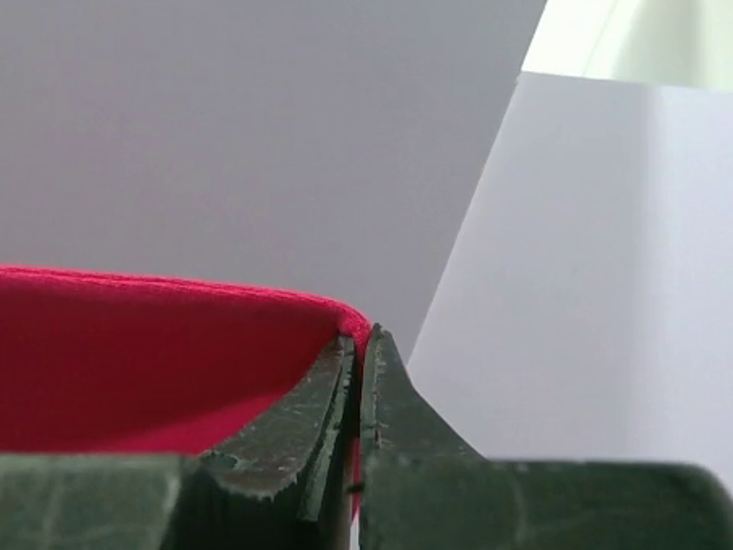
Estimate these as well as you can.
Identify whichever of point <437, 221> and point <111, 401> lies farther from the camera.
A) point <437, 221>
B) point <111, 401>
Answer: A
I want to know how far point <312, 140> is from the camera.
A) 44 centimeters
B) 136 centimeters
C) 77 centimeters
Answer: C
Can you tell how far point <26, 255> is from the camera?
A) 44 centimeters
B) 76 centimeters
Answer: B
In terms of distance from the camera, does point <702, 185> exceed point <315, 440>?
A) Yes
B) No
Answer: A
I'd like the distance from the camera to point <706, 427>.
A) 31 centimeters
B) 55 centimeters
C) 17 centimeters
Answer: B
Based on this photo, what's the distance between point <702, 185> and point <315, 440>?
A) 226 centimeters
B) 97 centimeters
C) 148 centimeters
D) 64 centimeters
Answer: D
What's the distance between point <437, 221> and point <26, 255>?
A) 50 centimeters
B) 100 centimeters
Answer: A
